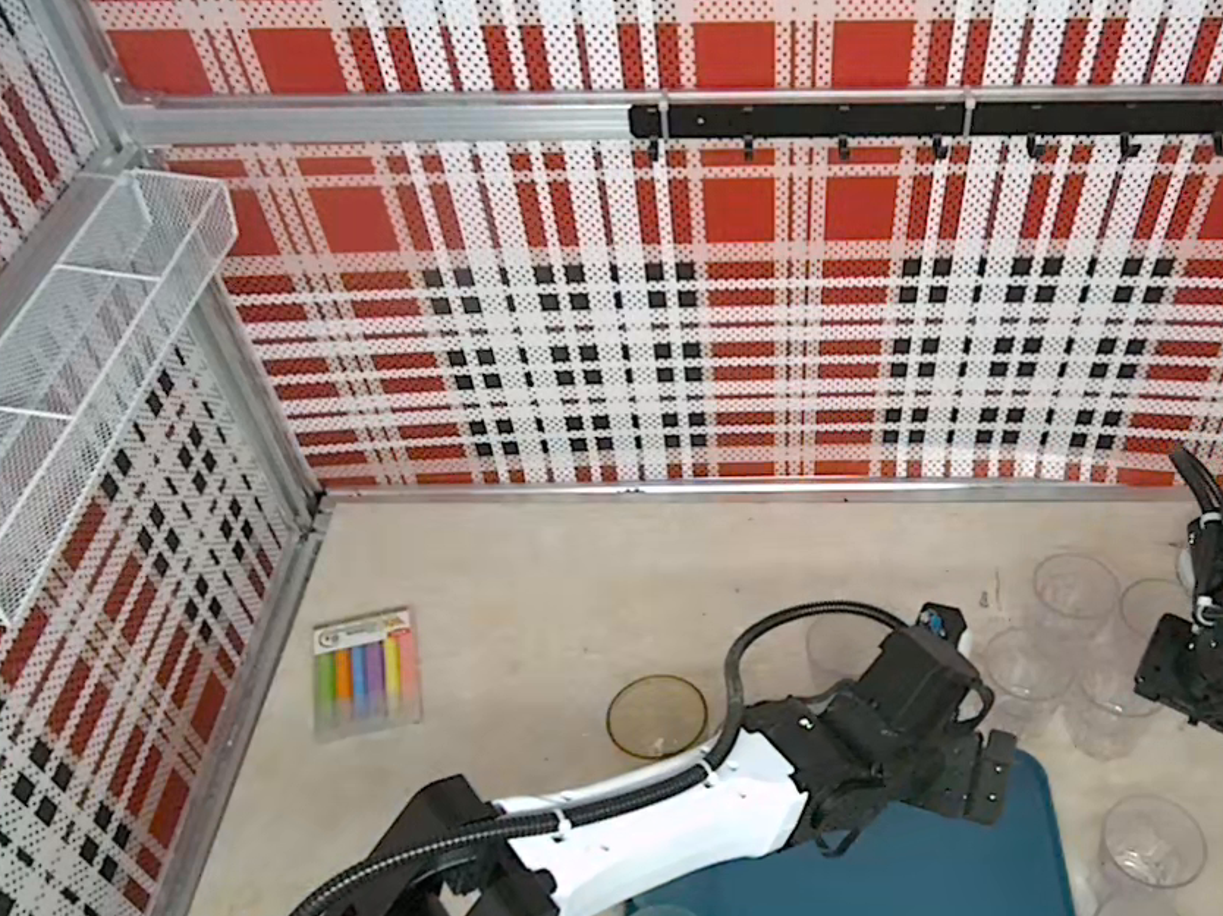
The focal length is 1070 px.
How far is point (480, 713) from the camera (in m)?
1.048
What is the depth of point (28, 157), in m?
0.828
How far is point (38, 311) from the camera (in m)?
0.778
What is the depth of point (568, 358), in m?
1.151
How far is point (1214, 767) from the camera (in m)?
1.006
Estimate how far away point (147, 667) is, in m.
0.983
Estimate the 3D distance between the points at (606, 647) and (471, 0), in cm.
59.3
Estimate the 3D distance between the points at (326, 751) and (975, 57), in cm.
84.0
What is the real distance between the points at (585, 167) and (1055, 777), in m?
0.700
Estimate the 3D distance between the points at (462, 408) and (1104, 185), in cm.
70.7
